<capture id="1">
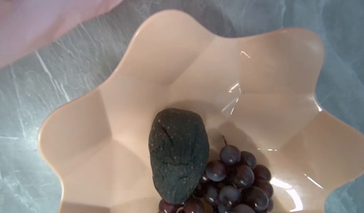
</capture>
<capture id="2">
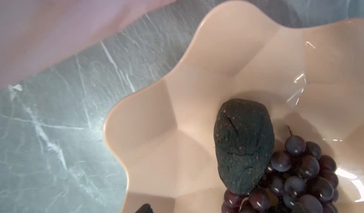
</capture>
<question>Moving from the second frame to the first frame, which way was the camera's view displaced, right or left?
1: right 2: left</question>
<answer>1</answer>
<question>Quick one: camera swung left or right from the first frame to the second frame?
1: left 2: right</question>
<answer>1</answer>
